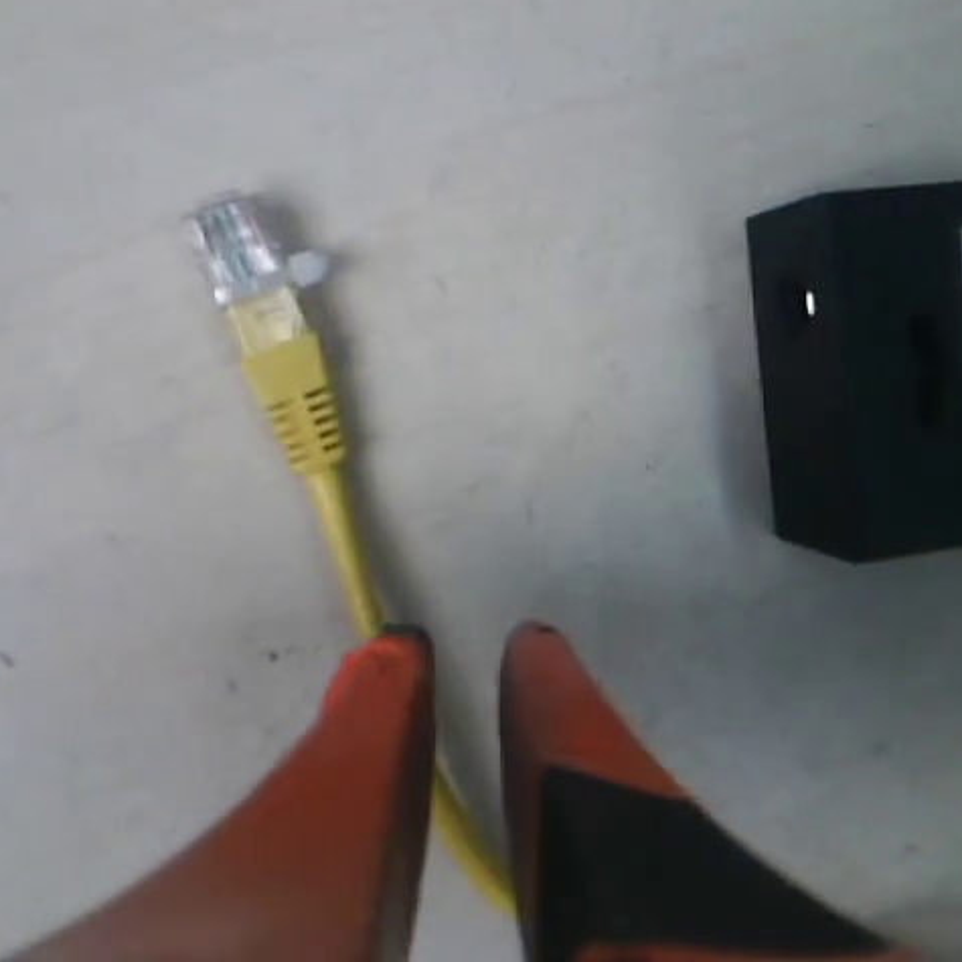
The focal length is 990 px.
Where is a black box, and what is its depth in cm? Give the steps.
Pixel: (938, 318)
Opposite edges: (930, 187), (960, 544)
Span in the image = √((960 − 930)² + (544 − 187)²) = 358 px
Actual span ≈ 4.9 cm
Depth = focal length × actual span ÷ span in the image = 990 × 4.9 ÷ 358 = 13.6 cm
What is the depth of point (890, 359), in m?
0.137
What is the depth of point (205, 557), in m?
0.148
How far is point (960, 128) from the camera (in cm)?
16.8
